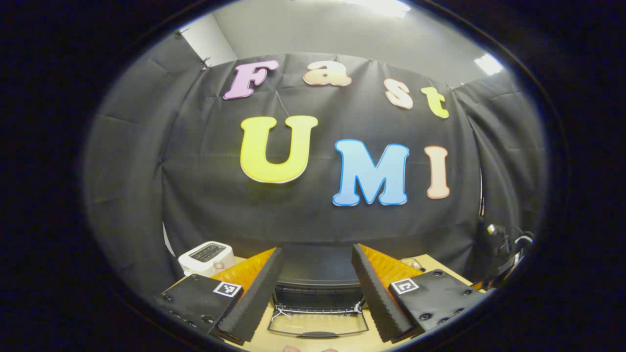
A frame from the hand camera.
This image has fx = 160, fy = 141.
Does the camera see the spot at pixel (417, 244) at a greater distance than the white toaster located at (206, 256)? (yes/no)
yes
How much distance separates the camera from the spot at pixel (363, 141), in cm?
around 65 cm
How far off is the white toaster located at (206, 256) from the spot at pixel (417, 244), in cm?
around 98 cm
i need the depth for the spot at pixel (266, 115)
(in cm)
around 66 cm
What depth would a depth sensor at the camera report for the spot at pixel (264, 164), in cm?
around 64 cm
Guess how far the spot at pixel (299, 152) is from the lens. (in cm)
around 64 cm
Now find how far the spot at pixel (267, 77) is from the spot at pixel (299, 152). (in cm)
around 55 cm
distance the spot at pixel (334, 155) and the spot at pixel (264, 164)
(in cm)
around 30 cm
